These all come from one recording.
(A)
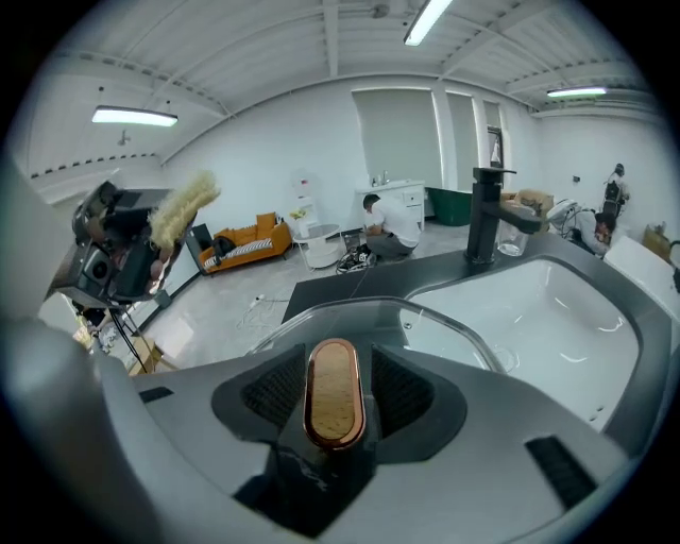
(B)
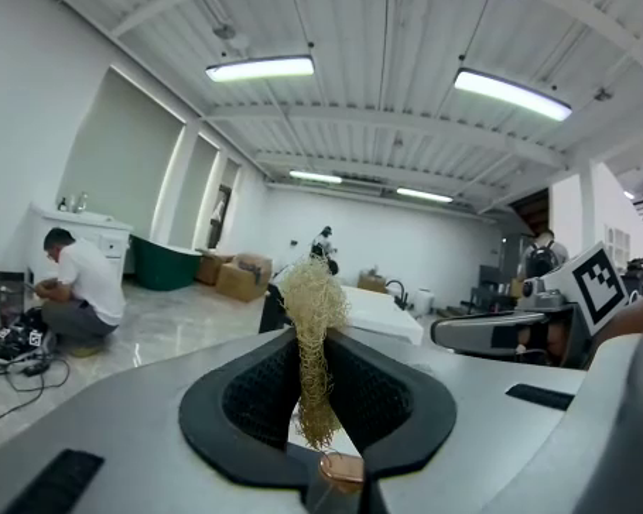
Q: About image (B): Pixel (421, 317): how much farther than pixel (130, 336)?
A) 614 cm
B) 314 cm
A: B)
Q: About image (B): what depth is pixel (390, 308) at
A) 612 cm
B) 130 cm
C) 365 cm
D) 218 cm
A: D)
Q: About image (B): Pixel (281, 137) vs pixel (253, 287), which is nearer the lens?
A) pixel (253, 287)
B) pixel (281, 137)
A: A)
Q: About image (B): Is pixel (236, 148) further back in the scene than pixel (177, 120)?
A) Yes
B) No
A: A)
